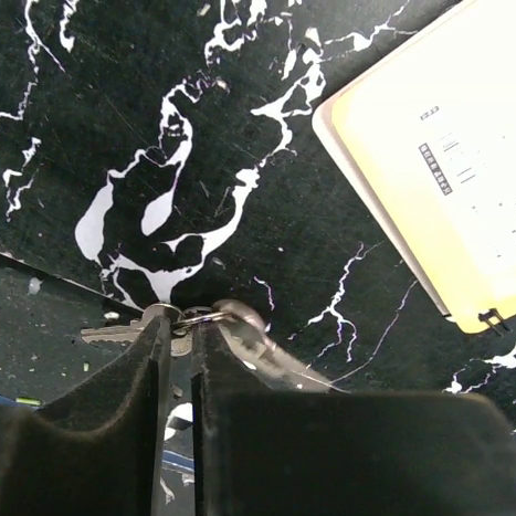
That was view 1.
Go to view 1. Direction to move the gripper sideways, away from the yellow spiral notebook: left.
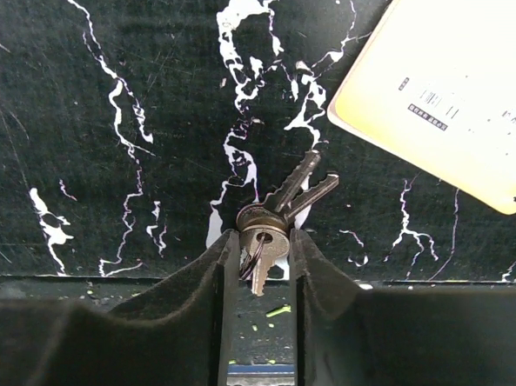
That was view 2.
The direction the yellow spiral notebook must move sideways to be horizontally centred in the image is left.
